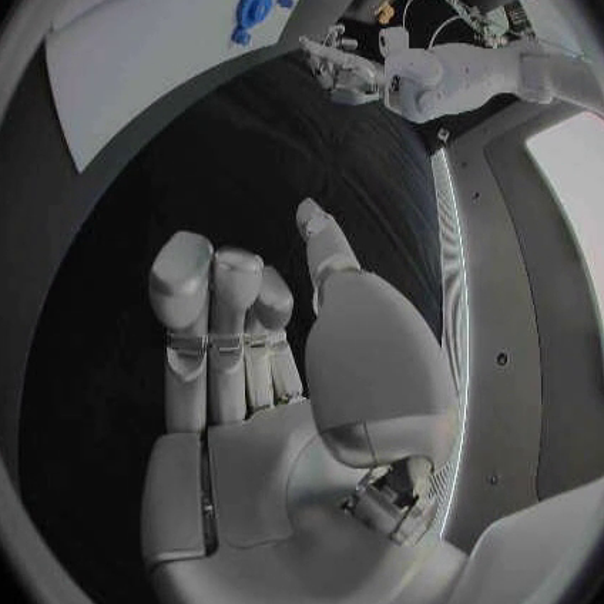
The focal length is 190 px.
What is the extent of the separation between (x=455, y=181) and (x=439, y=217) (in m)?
0.664

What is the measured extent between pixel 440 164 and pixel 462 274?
157.7 cm

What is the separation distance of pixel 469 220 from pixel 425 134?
56.52 inches

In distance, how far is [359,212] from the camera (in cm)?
99.1

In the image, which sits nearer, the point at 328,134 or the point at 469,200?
the point at 328,134

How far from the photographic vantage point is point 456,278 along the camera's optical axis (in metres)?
1.576

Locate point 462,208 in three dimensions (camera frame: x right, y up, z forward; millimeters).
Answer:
(2000, 909, 1771)

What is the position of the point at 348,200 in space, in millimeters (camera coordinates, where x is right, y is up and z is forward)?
(248, 436, 951)

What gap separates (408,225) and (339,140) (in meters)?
0.759

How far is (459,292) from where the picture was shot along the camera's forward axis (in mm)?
1526

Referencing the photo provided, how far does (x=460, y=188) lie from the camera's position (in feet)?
5.981

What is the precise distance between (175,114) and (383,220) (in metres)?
1.206

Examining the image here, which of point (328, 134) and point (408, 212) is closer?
point (328, 134)

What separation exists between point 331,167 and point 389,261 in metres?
0.569

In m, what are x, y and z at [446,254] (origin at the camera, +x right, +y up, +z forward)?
(1.539, 0.391, 1.668)

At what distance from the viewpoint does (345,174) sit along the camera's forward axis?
97.0 centimetres

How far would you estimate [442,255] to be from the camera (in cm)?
167.3

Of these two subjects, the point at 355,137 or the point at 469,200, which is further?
the point at 469,200

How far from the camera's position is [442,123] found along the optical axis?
1928mm

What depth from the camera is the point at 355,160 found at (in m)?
1.050

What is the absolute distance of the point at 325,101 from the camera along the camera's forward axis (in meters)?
0.966
